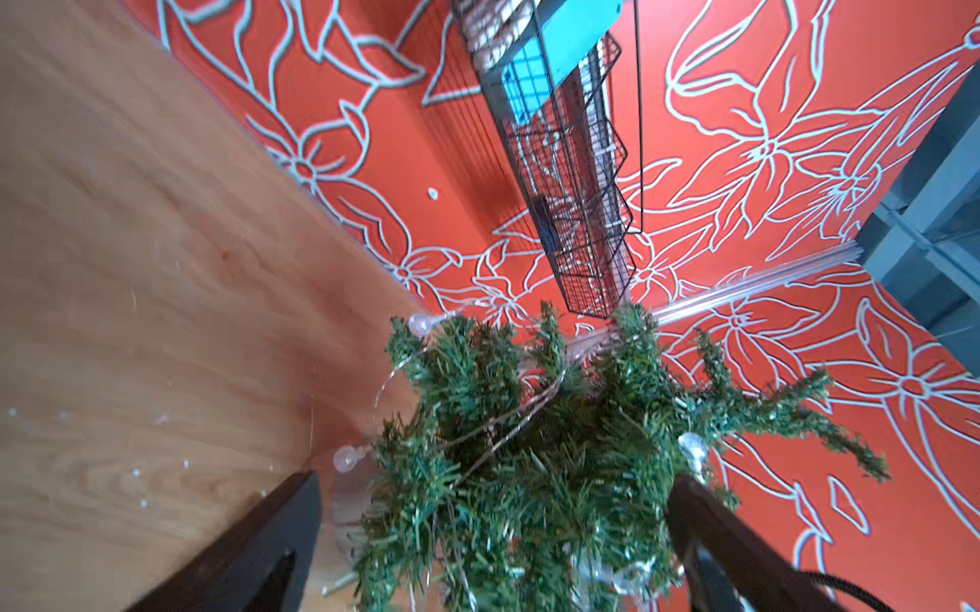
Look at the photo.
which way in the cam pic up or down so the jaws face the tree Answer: down
